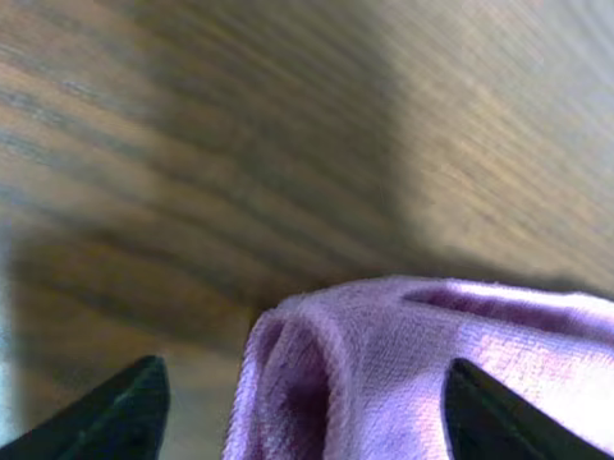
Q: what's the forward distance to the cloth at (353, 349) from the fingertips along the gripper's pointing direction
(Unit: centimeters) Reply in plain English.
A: Looking down the gripper's axis, the fingertips are behind the cloth at (353, 349) by 0.9cm.
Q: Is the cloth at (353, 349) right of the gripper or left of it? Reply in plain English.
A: To center on the cloth at (353, 349), the arm must translate right.
